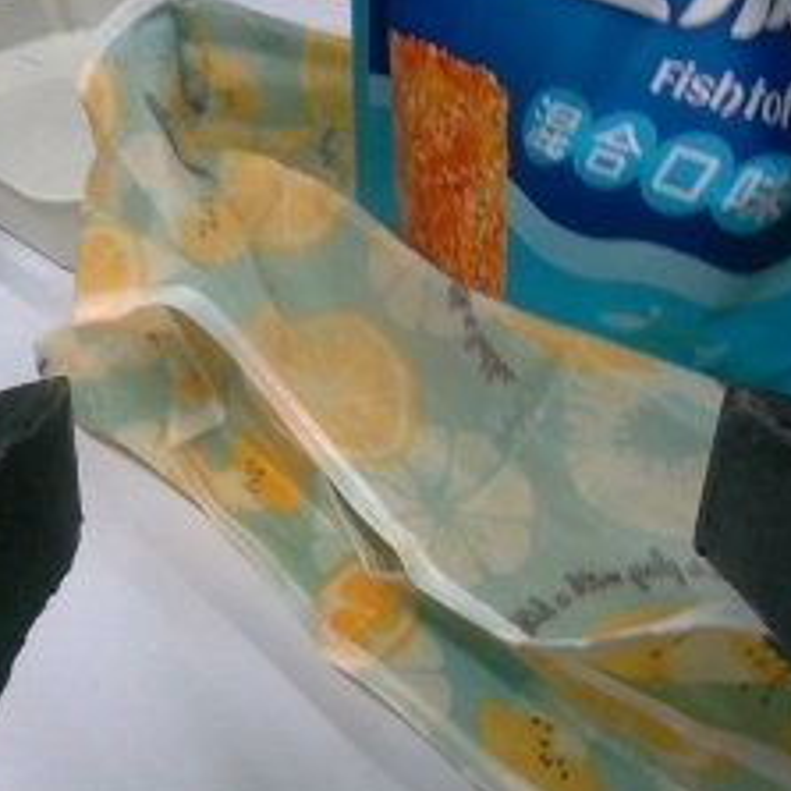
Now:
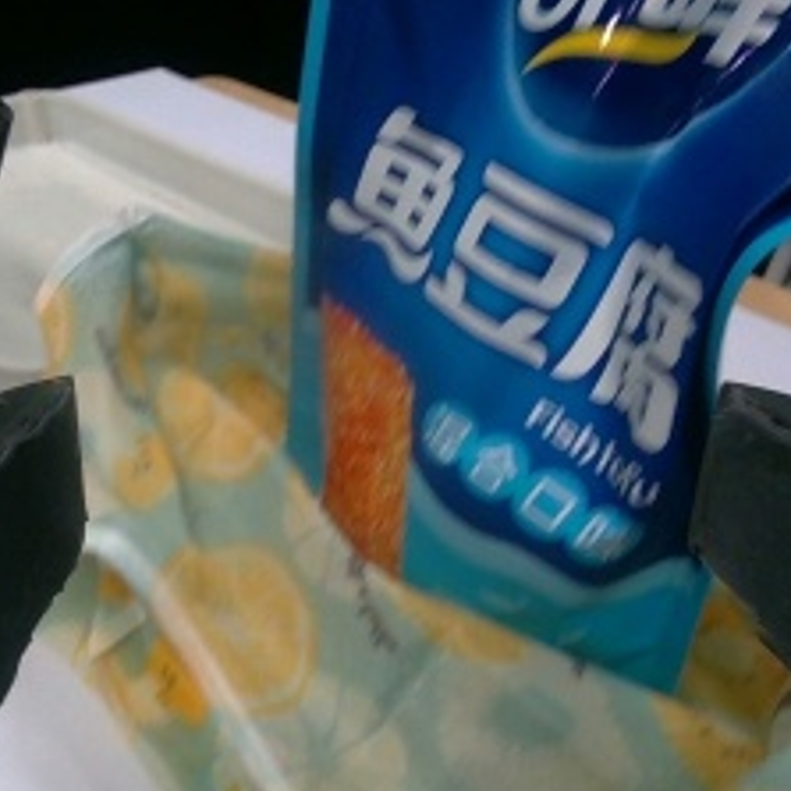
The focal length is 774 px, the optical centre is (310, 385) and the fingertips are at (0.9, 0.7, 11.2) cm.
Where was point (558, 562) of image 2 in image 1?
[698, 246]
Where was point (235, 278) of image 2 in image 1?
[288, 62]
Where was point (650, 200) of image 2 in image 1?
out of view
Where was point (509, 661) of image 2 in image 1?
[645, 371]
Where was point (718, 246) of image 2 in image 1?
out of view
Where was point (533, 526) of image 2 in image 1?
[669, 201]
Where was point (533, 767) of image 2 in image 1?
[683, 480]
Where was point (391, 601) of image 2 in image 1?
[503, 323]
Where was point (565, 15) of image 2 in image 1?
out of view
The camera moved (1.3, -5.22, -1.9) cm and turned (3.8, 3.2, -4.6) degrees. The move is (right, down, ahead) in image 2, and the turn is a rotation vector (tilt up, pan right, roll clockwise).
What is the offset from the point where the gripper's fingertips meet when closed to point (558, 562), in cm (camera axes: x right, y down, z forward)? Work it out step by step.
Same point in image 1: (698, 246)
Lens distortion: small
Corrected for the turn = (698, 246) rotated by (-3.8, -3.2, 4.6) degrees = (650, 330)
Disparity in y = 330 - 562 = -232 px
Pixels from centre = 330 - 385 = -55 px
Depth = (focal length * move down - pixels from centre * move ahead) / disparity = (774 * (-5.22) - (-55) * (-1.9)) / (-232) = (-4040.28 - 104.5) / (-232) = -4144.78 / (-232) = 17.9 cm
Right of the camera = (x - centre x) * depth / focal length = (558 - 310) * 17.9 / 774 = 5.7 cm
Down from the camera = (y - centre y) * depth / focal length = (562 - 385) * 17.9 / 774 = 4.1 cm
From the fingertips = (right, down, depth) - fingertips = (5.7, 4.1, 17.9) - (0.9, 0.7, 11.2) = (4.8, 3.4, 6.7) cm
Between the fingers? no
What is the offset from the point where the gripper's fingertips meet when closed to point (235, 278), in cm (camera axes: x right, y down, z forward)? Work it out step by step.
Same point in image 1: (288, 62)
Lens distortion: small
Corrected for the turn = (288, 62) rotated by (-3.8, -3.2, 4.6) degrees = (269, 118)
Disparity in y = 118 - 278 = -160 px
Pixels from centre = 118 - 385 = -267 px
Depth = (focal length * move down - pixels from centre * move ahead) / disparity = (774 * (-5.22) - (-267) * (-1.9)) / (-160) = (-4040.28 - 507.3) / (-160) = -4547.58 / (-160) = 28.4 cm
Right of the camera = (x - centre x) * depth / focal length = (235 - 310) * 28.4 / 774 = -2.8 cm
Down from the camera = (y - centre y) * depth / focal length = (278 - 385) * 28.4 / 774 = -3.9 cm
From the fingertips = (right, down, depth) - fingertips = (-2.8, -3.9, 28.4) - (0.9, 0.7, 11.2) = (-3.7, -4.6, 17.2) cm
Between the fingers? no
